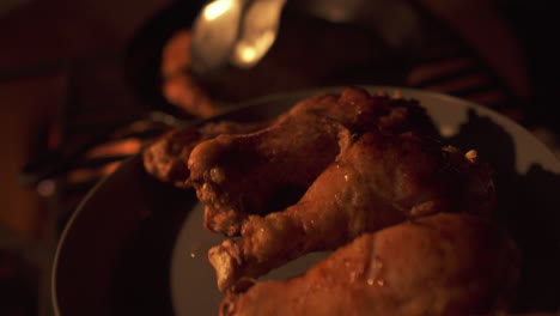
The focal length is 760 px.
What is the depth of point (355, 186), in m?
0.307
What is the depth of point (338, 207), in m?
0.308
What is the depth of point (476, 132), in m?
0.365
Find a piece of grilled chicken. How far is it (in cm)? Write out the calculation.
Position in the image: (359, 201)
Edges: (211, 261), (476, 158)
Size in the image = √((476 − 211)² + (261 − 158)²) = 284 px
Real size ≈ 11.5 cm
Distance = focal length × real size / size in the image = 760 × 11.5 / 284 = 30.8 cm
